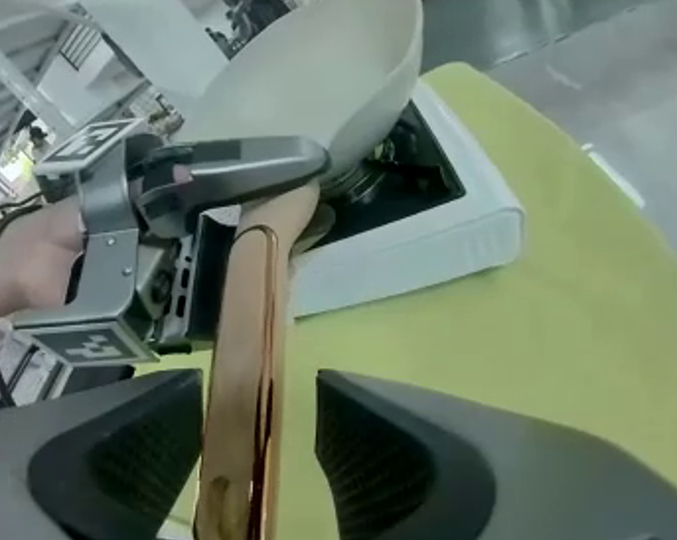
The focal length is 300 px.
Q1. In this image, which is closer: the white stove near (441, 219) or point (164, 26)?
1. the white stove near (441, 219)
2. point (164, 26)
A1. 1. the white stove near (441, 219)

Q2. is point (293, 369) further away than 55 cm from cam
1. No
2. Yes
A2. 1. No

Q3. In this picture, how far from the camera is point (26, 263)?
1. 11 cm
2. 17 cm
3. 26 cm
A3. 1. 11 cm

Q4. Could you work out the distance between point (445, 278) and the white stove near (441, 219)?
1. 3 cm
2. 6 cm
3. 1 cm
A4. 2. 6 cm

